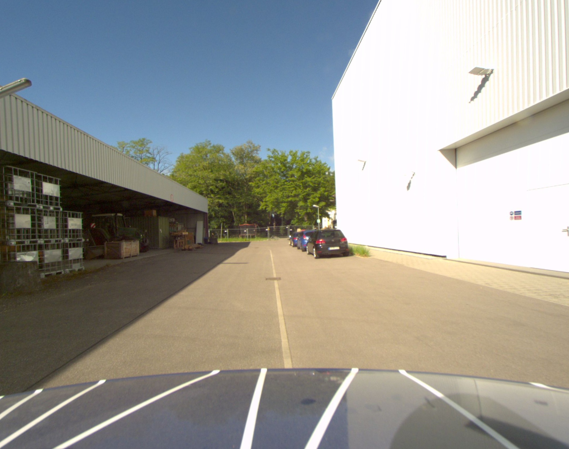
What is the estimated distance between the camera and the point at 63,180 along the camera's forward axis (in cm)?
1612

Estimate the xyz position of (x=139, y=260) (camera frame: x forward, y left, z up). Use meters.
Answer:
(14.55, 8.25, -2.04)

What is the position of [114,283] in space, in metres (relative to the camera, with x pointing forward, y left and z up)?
(8.38, 5.63, -1.93)

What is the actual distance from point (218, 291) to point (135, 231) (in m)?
14.1

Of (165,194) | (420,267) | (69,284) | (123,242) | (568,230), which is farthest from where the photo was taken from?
(165,194)

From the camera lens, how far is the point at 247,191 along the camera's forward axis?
5137cm

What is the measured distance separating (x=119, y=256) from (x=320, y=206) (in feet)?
104

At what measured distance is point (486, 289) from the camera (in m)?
6.63

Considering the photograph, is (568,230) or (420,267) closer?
(568,230)

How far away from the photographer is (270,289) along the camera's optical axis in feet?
25.5

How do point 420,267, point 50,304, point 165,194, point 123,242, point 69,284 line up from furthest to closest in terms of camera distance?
point 165,194
point 123,242
point 420,267
point 69,284
point 50,304

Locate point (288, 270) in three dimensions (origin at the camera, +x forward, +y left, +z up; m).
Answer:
(11.33, -0.11, -1.96)

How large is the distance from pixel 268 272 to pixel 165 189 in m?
12.2

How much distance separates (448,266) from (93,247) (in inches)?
704

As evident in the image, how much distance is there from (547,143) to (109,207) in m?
34.3

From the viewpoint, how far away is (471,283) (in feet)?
23.8

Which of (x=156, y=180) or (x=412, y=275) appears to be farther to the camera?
(x=156, y=180)

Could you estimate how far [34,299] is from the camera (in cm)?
623

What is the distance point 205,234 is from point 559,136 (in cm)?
3028

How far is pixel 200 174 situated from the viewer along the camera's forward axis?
39.2 m

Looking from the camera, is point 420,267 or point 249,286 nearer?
point 249,286

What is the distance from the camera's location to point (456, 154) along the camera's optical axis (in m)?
11.4

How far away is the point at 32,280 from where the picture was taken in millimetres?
6591
